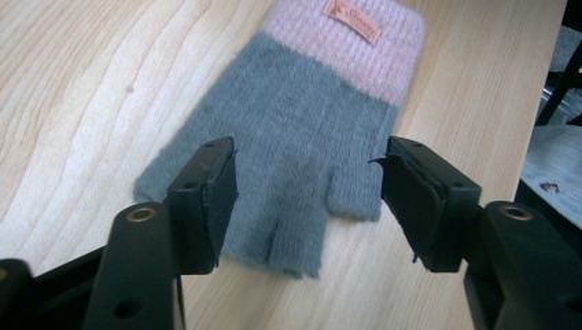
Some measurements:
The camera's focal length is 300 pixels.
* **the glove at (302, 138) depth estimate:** 17.1 cm
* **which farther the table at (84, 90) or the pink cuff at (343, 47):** the pink cuff
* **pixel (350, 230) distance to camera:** 16.5 cm
